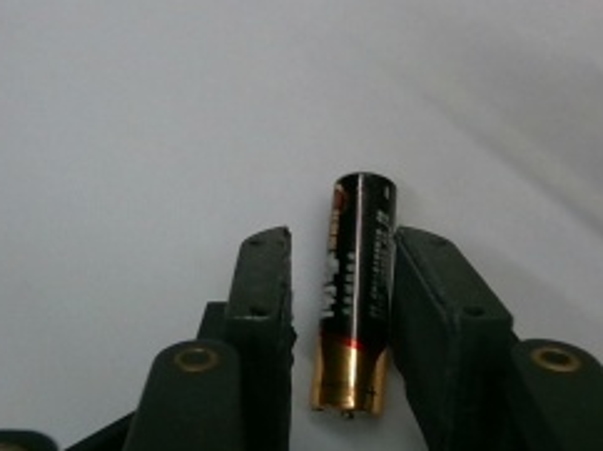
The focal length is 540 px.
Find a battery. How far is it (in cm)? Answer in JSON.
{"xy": [355, 302], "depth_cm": 10.6}
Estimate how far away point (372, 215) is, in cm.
11.7
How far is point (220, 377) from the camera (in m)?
0.068
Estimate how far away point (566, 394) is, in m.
0.064
